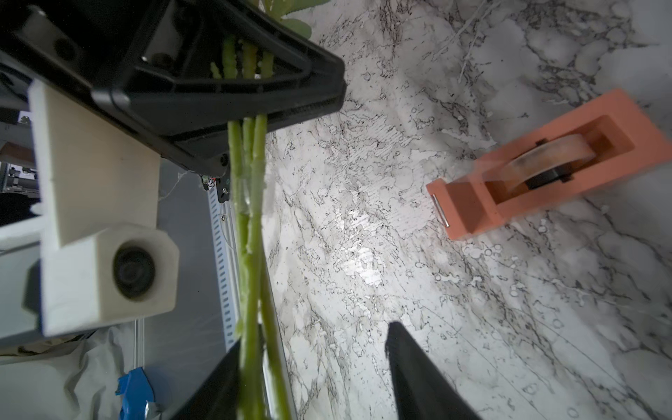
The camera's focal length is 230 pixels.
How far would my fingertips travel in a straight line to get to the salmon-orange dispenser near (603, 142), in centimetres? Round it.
approx 19 centimetres

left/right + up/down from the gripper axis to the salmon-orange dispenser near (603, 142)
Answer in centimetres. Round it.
16 centimetres to the right, 6 centimetres up

